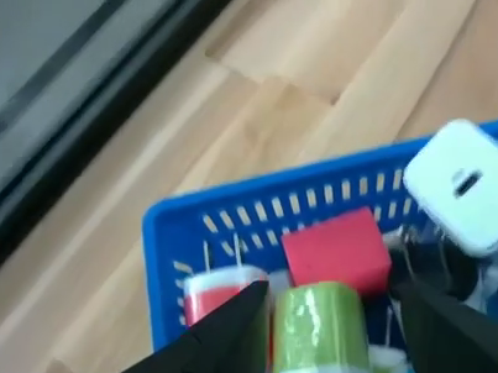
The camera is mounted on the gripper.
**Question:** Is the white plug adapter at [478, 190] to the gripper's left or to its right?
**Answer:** right

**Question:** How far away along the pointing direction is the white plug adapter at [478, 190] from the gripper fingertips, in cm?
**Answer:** around 1.4 cm

